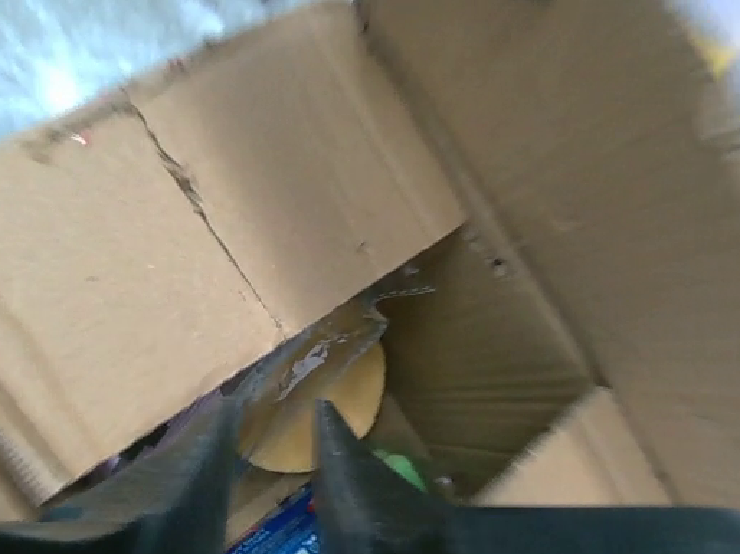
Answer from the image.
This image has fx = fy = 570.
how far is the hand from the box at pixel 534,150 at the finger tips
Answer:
0.106m
